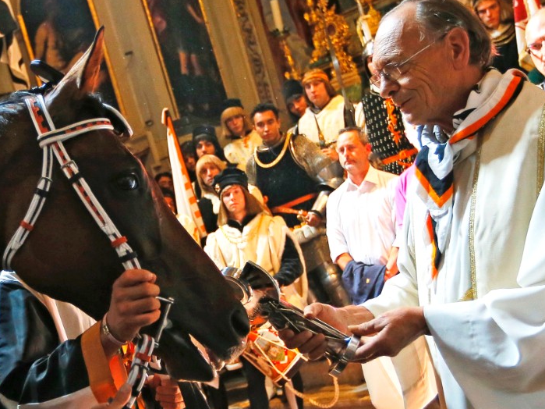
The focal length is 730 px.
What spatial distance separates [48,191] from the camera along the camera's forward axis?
1709mm

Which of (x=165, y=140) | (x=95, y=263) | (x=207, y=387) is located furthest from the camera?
(x=165, y=140)

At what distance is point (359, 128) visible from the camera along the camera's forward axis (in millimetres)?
6761

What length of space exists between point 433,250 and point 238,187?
4758 millimetres

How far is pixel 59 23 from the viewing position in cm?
1012

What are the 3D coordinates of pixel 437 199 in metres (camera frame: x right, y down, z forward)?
(0.49, -0.02, 2.19)

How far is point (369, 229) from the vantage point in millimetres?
5919

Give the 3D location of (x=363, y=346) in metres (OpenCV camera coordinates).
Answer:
(0.24, 0.37, 1.92)

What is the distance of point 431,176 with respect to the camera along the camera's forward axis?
87.8 inches

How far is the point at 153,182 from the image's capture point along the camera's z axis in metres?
1.94

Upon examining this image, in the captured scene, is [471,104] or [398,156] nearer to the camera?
[471,104]

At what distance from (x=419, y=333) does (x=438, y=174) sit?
1.62 ft

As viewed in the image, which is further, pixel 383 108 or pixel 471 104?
pixel 383 108

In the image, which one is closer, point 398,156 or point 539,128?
point 539,128

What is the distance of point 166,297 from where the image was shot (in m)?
1.81

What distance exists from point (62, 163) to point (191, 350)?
1.83 ft

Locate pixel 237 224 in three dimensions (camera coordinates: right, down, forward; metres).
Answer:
(-0.33, 0.19, 6.87)

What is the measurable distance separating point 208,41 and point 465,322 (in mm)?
8139

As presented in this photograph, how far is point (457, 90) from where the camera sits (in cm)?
217

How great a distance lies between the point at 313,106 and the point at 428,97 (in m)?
6.22

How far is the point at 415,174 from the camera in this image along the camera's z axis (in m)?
2.31

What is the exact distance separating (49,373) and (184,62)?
816 cm

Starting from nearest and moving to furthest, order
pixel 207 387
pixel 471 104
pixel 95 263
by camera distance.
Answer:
pixel 95 263 < pixel 471 104 < pixel 207 387
